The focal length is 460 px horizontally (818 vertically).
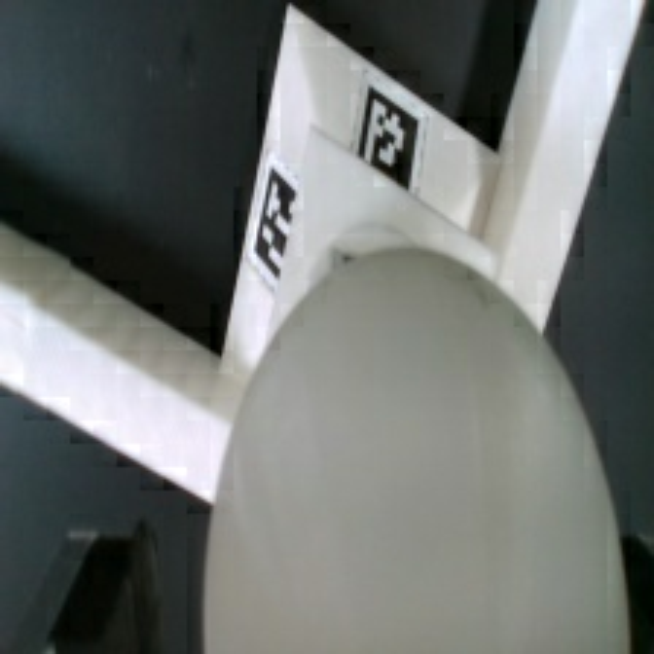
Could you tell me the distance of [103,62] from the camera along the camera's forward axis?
0.176 m

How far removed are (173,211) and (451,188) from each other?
110 millimetres

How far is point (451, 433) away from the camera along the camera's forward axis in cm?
7.3

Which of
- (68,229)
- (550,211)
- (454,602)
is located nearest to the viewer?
(454,602)

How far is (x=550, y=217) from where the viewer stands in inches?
6.34

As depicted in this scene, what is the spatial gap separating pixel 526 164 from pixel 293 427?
118mm

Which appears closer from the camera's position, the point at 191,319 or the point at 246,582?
the point at 246,582

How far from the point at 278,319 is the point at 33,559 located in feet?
0.512

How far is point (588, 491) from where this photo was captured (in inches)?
2.87

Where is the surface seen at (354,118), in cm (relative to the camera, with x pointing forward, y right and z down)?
(16.8, 0.8, -4.2)

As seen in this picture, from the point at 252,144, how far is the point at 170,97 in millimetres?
32

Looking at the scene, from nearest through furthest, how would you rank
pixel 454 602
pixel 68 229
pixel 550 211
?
pixel 454 602 → pixel 550 211 → pixel 68 229

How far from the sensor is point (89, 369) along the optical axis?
0.166 m

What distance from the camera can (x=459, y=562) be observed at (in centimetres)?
7.1

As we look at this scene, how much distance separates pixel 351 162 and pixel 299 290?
2.6cm

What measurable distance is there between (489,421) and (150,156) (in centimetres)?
15.3

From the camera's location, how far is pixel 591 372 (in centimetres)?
20.5

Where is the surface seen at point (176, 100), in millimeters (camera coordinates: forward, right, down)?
(179, -60, -48)

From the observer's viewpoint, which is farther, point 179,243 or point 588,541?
point 179,243

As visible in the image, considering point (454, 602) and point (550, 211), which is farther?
point (550, 211)

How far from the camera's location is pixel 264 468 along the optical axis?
0.076 metres

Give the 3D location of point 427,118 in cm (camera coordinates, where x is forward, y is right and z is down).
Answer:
(17.3, 3.6, -4.3)

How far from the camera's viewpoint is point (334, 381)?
76 millimetres
